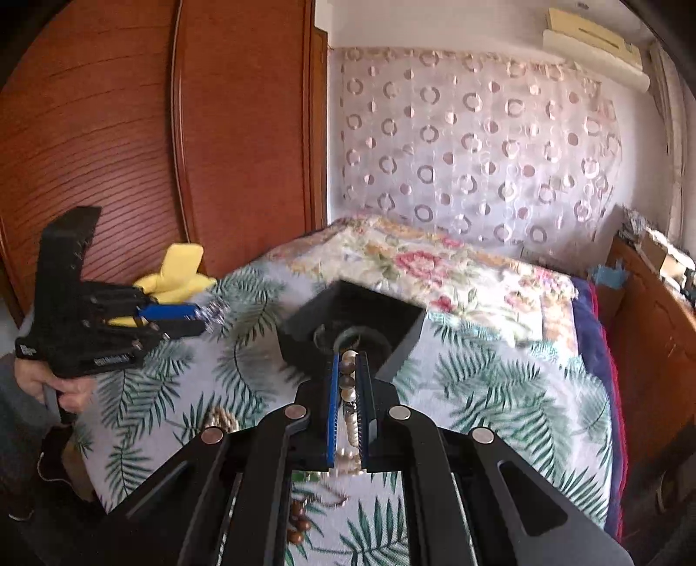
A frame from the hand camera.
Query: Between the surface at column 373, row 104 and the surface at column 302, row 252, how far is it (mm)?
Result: The distance is about 1537 millimeters.
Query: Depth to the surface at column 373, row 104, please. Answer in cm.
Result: Around 173.9 centimeters.
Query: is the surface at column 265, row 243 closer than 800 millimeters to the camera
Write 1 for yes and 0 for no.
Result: 0
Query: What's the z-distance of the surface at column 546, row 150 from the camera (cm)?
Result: The camera is 126.2 centimeters from the surface at column 546, row 150.
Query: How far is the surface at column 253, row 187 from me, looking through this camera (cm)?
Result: 103.6 centimeters from the camera.
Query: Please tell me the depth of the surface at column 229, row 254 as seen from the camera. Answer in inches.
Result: About 40.8 inches.
